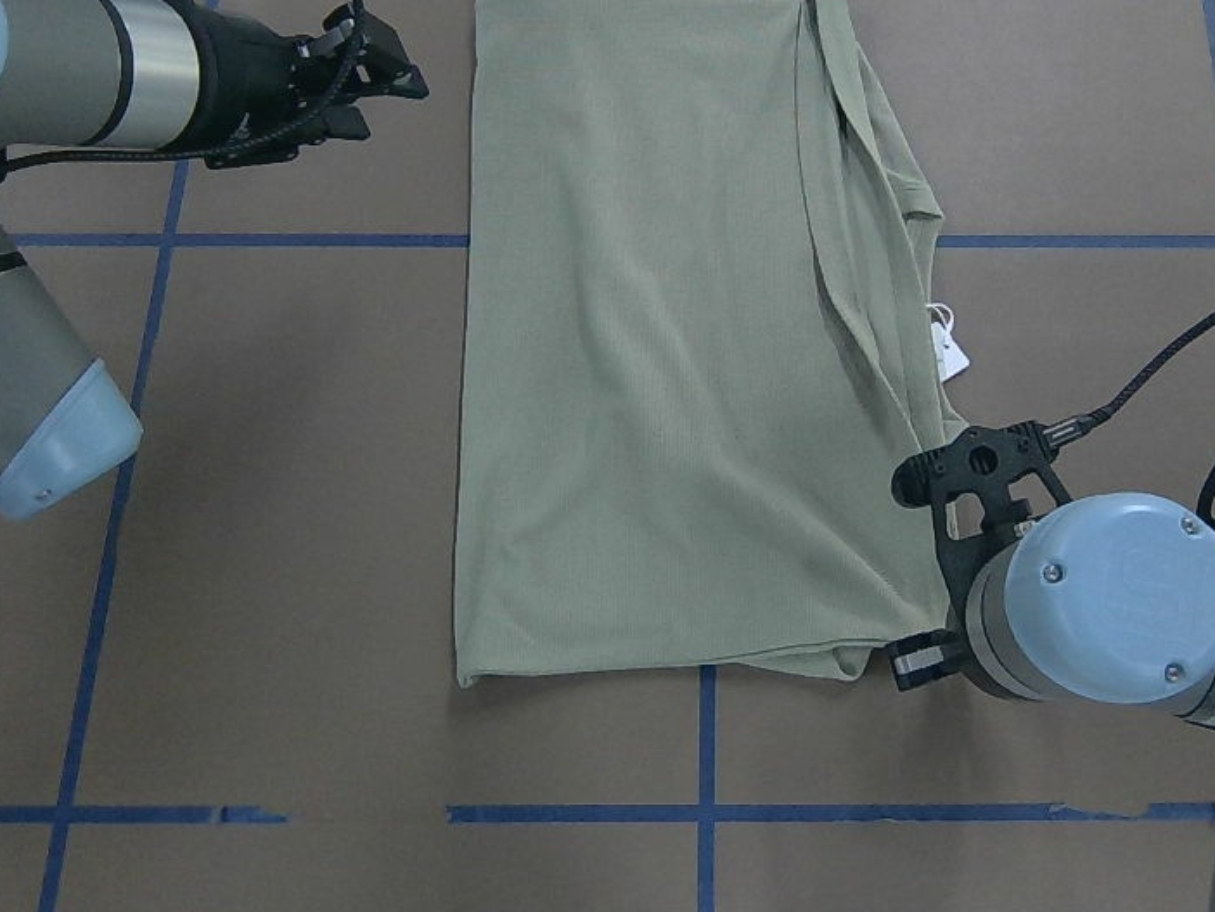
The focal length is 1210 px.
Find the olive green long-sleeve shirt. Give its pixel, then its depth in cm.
(698, 227), 88.9 cm
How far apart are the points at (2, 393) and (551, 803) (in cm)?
39.6
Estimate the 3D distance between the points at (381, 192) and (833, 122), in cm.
34.6
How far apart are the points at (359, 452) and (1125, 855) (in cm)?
56.6
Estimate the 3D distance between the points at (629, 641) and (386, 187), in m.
0.389
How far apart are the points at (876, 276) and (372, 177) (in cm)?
38.6
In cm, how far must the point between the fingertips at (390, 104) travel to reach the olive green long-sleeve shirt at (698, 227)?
23.4
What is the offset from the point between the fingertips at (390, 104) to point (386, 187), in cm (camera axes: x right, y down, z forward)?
-4.2, 3.1, 13.5
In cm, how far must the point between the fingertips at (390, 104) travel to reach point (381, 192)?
14.5
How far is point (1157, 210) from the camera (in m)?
0.912
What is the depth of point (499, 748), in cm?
76.7
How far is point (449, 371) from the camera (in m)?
0.859
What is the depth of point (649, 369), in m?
0.836
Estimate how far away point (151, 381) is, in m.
0.855
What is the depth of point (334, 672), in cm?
78.7
